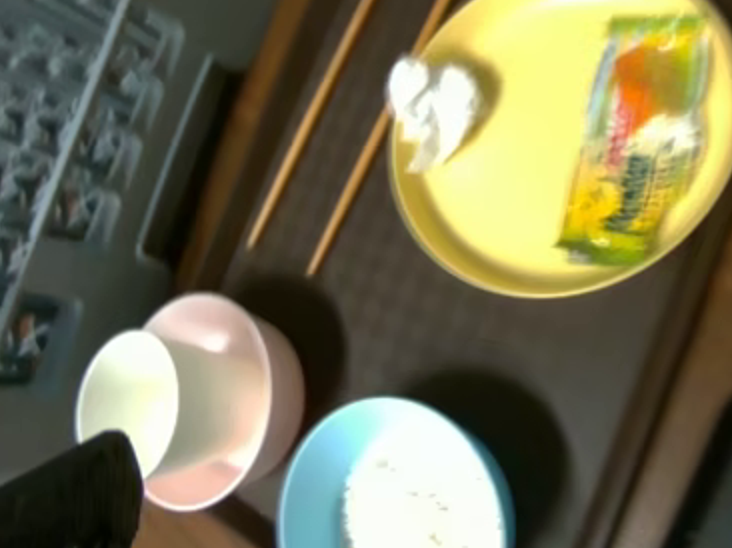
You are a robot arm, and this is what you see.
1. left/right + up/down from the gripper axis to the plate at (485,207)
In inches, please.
right: 0.8, down: 2.3
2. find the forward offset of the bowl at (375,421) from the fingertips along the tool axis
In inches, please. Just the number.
7.8
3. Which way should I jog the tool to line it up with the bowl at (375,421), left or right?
left
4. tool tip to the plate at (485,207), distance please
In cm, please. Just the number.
27.1
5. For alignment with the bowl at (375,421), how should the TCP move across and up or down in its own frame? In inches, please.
left: 1.5, down: 5.9
